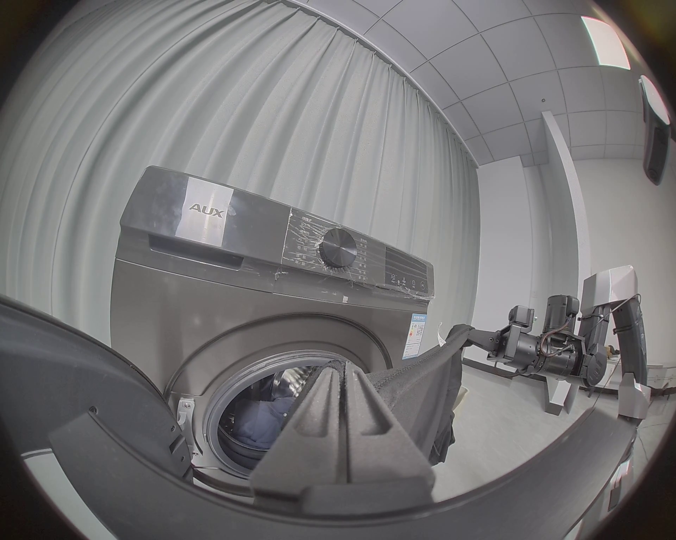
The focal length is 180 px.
How long would a straight line from the surface at (272, 213) to the surface at (212, 203) be?
=> 7.8 cm
How far does the surface at (472, 254) sit from the surface at (387, 302)?
=> 224.4 cm
Work out how far the surface at (212, 203) is from the camera's viewpoint.
=> 18.9 cm
Next, the distance between the surface at (450, 250) and the surface at (216, 317).
=> 185.5 cm
How far away from the viewer does the surface at (216, 317) sit?
=> 19.7 cm
Depth reading at the surface at (450, 250)?
=> 156.6 cm
Nearer to camera: the surface at (272, 213), or the surface at (472, 254)?
=> the surface at (272, 213)
